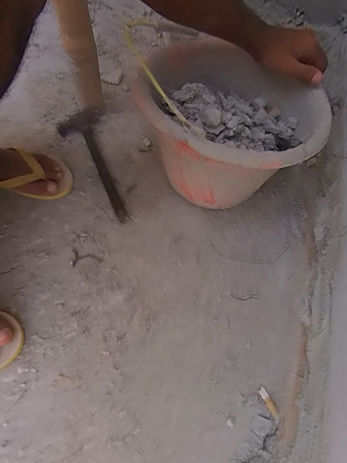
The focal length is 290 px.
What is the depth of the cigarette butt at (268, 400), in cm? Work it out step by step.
Edges: (259, 387), (278, 419)
Physical size ≈ 5.4 cm
Apparent size = √((278 - 259)² + (419 - 387)²) = 37 px
Distance = focal length × physical size / apparent size = 290 × 5.4 / 37 = 42.3 cm
